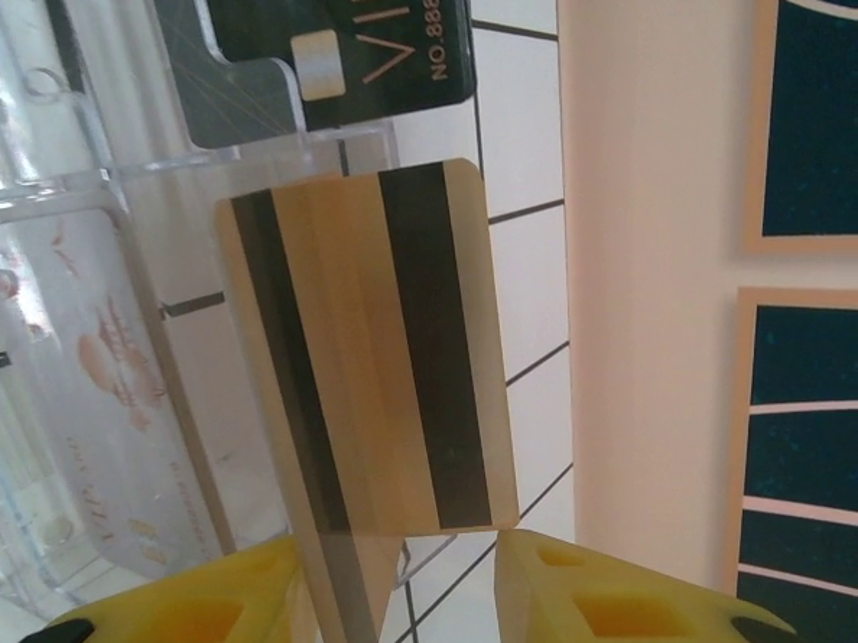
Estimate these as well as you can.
Along the gripper's pointing direction, the tan-gold credit card at column 367, row 361 lies ahead of the fingertips by three centimetres.
You point straight at the tan-gold credit card at column 367, row 361 after moving one centimetre left and two centimetres up.
